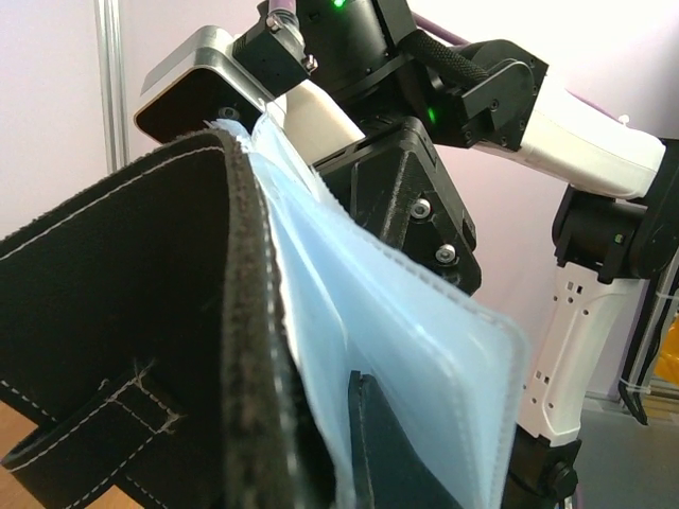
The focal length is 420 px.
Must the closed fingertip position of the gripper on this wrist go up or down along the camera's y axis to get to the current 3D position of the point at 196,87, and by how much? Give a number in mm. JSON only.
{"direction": "up", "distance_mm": 89}

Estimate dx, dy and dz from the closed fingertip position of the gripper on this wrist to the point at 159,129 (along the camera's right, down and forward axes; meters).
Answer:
(-0.066, -0.079, 0.058)

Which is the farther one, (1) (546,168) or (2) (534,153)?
(1) (546,168)

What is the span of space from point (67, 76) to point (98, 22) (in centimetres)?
12.0

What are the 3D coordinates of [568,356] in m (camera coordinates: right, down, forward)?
(0.238, 0.108, 0.423)

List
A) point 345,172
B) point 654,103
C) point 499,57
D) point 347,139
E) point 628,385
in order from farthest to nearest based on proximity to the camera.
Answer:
point 628,385, point 654,103, point 499,57, point 347,139, point 345,172

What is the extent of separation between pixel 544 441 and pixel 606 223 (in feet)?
0.78

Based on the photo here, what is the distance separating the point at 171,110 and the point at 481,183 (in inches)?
25.34

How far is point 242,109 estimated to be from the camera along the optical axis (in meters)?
0.15

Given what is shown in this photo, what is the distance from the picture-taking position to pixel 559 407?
0.43 metres

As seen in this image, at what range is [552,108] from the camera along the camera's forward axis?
283 millimetres

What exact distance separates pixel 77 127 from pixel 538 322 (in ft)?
2.96

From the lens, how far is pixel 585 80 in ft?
2.08

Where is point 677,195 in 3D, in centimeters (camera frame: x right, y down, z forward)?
(29.1, -4.8, 35.1)

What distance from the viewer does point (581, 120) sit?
0.30 m

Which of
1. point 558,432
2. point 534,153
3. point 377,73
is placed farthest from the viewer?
point 558,432

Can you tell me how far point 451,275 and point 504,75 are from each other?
0.13 meters

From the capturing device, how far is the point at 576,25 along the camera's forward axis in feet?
2.01

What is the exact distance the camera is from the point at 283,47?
14.0cm

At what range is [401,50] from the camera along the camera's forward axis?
21.8 cm

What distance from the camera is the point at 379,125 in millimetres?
221

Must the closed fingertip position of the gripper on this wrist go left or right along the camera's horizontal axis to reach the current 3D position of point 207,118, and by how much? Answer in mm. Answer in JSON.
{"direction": "left", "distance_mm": 47}

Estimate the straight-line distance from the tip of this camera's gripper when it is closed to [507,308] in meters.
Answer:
0.75

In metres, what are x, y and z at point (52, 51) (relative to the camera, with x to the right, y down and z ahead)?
(-0.450, -0.318, 0.653)

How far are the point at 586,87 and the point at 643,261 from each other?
0.39 meters

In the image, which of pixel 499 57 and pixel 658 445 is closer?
pixel 499 57

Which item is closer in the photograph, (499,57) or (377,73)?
(377,73)
